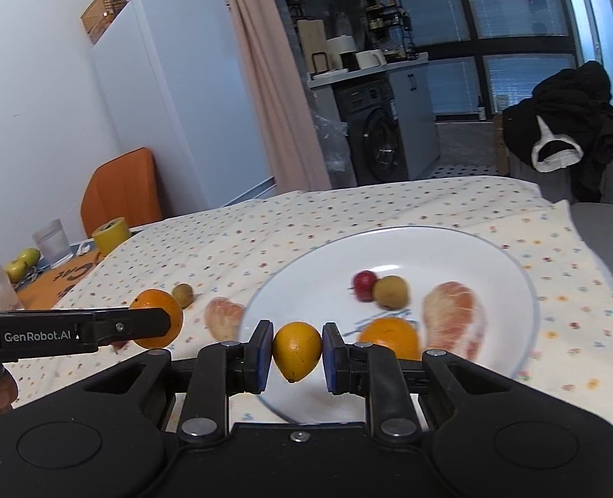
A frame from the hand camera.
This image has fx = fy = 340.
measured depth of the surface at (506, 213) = 34.3 cm
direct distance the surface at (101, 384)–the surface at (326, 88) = 167.4 cm
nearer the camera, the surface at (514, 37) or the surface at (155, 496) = the surface at (155, 496)
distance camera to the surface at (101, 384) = 6.9 cm
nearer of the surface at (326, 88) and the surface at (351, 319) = the surface at (351, 319)
